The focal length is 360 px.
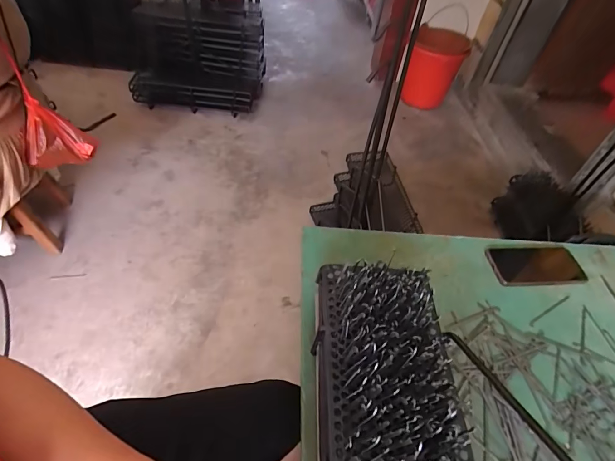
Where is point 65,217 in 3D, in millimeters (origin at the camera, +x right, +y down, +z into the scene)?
(-946, -52, 1394)

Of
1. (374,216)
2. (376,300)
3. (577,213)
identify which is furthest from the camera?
(577,213)

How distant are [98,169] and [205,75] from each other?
0.852 meters

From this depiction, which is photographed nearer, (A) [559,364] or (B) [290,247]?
(A) [559,364]

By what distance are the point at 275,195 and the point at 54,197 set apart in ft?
2.833

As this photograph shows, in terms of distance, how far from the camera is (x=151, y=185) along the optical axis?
157.0cm

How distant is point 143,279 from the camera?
4.019ft

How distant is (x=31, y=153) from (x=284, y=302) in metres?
0.892

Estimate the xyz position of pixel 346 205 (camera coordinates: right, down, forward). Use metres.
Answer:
(0.139, -0.090, 1.276)

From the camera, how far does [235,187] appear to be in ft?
5.226

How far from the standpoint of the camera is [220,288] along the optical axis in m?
1.226

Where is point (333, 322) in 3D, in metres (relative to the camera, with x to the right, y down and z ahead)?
(0.031, 0.112, 0.433)

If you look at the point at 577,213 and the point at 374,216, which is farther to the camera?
the point at 577,213

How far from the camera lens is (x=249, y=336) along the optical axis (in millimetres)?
1153

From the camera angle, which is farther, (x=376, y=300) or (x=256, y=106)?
(x=256, y=106)

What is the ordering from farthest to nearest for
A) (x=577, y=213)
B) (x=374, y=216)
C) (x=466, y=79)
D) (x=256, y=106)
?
(x=466, y=79) > (x=256, y=106) > (x=577, y=213) > (x=374, y=216)

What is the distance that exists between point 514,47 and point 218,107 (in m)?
1.767

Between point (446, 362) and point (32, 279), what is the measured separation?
137.6 centimetres

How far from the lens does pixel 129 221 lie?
1446 millimetres

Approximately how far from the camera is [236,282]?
1.263 metres

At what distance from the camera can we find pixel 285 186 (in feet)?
5.498

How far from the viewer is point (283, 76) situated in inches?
99.51

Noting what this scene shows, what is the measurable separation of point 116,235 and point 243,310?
24.76 inches
